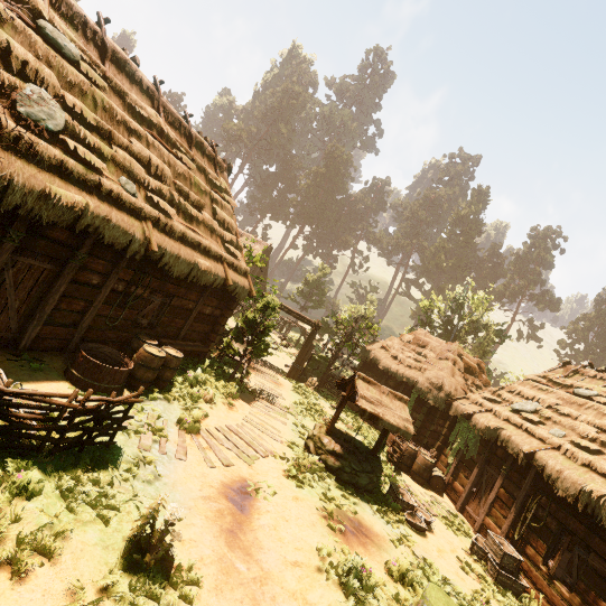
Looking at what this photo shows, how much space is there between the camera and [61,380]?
8.17m

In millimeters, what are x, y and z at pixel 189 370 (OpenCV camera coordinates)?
(-3833, 2243, 12615)

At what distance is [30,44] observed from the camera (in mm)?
7283

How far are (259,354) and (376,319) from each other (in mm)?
59763

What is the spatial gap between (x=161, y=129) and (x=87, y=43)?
275 cm

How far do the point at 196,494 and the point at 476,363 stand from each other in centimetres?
1888

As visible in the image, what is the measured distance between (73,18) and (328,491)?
13.8 meters

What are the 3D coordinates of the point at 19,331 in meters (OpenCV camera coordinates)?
(-6.24, 0.58, 8.32)

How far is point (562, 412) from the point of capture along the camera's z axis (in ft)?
43.2

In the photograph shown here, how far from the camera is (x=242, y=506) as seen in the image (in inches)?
292

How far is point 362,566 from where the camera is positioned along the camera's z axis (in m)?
6.84

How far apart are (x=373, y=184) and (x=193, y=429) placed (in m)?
66.5

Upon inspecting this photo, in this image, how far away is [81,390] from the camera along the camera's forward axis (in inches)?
324

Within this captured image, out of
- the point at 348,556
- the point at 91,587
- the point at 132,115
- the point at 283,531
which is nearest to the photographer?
the point at 91,587

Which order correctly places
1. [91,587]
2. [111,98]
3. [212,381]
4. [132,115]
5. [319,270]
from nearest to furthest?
[91,587] < [111,98] < [132,115] < [212,381] < [319,270]

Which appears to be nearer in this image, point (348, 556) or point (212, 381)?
point (348, 556)

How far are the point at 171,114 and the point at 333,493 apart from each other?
43.0 feet

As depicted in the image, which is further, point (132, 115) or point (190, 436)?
point (132, 115)

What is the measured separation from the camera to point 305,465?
10.4 metres

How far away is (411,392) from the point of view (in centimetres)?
1939

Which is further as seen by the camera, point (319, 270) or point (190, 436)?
point (319, 270)

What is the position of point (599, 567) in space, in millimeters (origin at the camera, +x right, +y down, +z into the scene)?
(7120, 6296, 8570)

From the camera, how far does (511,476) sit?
12416 mm
